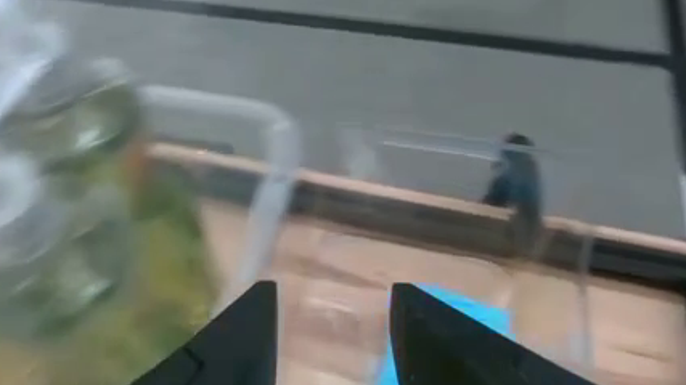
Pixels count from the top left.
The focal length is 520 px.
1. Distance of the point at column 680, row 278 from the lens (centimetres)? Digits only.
37.0
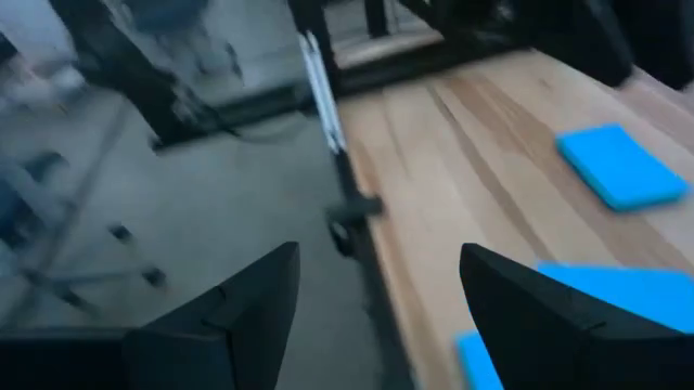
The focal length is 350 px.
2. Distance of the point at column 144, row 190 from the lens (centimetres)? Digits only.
196.9
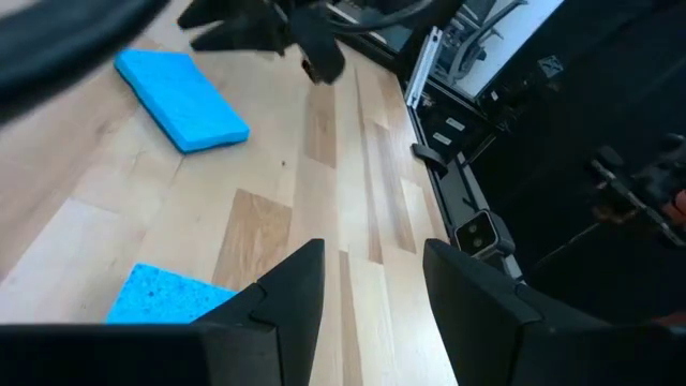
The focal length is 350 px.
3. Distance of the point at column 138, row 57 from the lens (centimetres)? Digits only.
28.0
